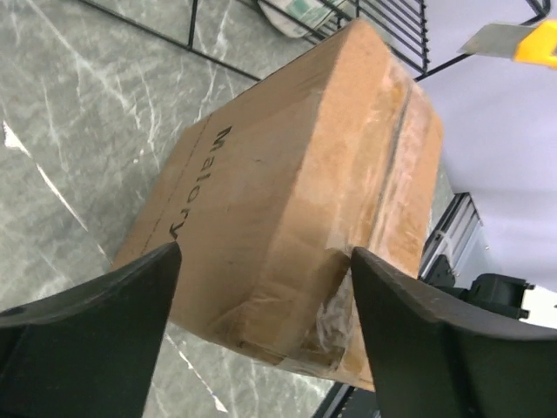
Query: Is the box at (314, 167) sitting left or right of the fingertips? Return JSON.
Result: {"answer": "right"}
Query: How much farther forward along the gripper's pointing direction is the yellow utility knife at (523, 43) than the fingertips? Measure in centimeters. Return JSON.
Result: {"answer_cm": 11.2}
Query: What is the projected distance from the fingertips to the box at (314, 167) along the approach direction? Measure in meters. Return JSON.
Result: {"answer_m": 0.022}
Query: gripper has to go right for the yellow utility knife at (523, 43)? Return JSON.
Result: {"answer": true}
